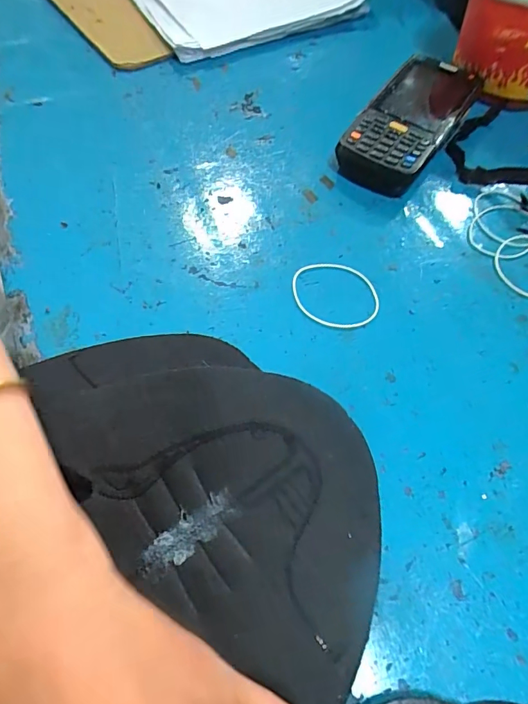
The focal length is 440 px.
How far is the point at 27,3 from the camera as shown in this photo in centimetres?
46.4

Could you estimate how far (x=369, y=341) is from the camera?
0.933ft

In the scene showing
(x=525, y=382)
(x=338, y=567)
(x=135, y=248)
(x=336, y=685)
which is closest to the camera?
(x=336, y=685)

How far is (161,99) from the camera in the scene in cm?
39.6

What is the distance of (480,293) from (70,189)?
0.31 metres

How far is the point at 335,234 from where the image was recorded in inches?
12.73

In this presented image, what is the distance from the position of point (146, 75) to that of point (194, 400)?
13.25 inches

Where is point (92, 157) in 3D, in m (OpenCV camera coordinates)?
(-0.137, -0.155, 0.354)

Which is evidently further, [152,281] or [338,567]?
[152,281]

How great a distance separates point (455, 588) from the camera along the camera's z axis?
0.22 meters

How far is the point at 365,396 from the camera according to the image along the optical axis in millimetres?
267

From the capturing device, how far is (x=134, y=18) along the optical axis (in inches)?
16.68

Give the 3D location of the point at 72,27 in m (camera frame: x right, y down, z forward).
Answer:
(-0.181, -0.306, 0.419)

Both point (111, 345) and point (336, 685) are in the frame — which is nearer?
point (336, 685)

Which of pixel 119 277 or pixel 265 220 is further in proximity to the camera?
pixel 265 220

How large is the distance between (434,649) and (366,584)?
4.9 centimetres

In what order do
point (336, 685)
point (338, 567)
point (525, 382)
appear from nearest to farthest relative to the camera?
1. point (336, 685)
2. point (338, 567)
3. point (525, 382)

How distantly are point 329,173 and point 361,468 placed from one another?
243 mm

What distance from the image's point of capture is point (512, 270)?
1.043 ft

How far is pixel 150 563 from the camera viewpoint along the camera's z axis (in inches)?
7.77

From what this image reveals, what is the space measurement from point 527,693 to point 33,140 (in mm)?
482

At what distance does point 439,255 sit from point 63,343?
264 mm

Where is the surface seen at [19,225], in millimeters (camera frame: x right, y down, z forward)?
(-177, -92, 321)
